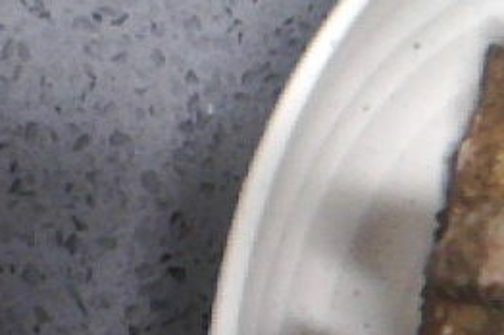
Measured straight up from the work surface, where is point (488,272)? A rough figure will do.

~4 cm

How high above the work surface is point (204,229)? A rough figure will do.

~0 cm

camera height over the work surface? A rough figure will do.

~13 cm

